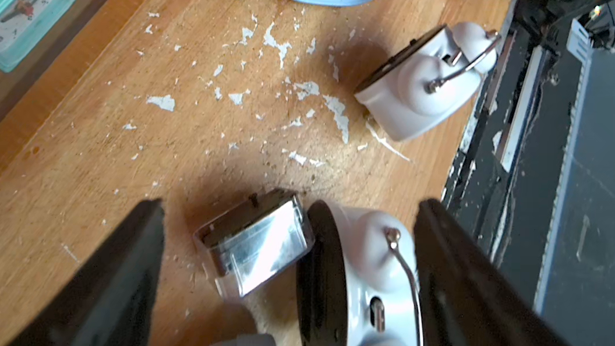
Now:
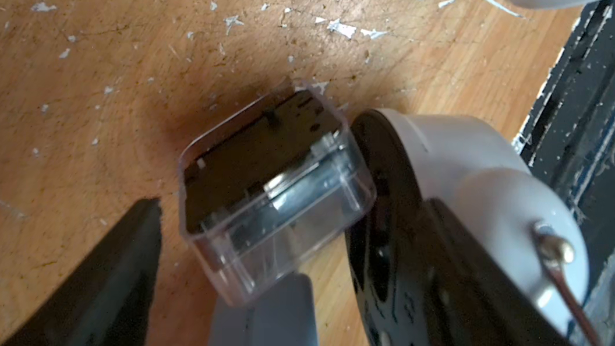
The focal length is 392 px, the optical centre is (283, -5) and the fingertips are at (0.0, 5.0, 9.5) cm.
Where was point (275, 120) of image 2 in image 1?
[256, 202]
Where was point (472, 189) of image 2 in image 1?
[359, 221]
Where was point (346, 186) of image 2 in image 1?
[298, 230]
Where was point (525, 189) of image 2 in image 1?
[384, 215]
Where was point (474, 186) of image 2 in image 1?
[360, 219]
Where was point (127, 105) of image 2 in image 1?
[164, 195]
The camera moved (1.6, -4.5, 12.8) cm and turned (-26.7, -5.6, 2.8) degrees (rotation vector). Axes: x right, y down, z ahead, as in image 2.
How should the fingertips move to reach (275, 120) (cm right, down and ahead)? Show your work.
Same point in image 1: (256, 202)
Lens distortion: small, but non-square pixels can throw off triangulation
Estimated depth ≈ 14.6 cm
Right of the camera ≈ -0.3 cm
Down from the camera ≈ 4.4 cm
Offset = (right, down, depth) − fingertips = (-0.3, 4.4, 14.6) − (0.0, 5.0, 9.5) = (-0.3, -0.6, 5.1) cm
Between the fingers? no
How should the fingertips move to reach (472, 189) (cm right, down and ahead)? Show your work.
Same point in image 1: (359, 221)
Lens distortion: small
With the camera's turn undone = (359, 221) rotated by (26.7, 5.6, -2.8) degrees = (393, 16)
Disparity in y = 16 − 189 = -173 px
Pixels from centre = 16 − (-5) = 21 px
Depth = (focal length × move down − pixels from centre × move ahead) / disparity = (392 × (-4.5) − 21 × 12.8) / (-173) = (-1764 − 268.8) / (-173) = -2032.8 / (-173) = 11.8 cm
Right of the camera ≈ 5.6 cm
Down from the camera ≈ 5.4 cm
Offset = (right, down, depth) − fingertips = (5.6, 5.4, 11.8) − (0.0, 5.0, 9.5) = (5.6, 0.4, 2.3) cm
Between the fingers? no
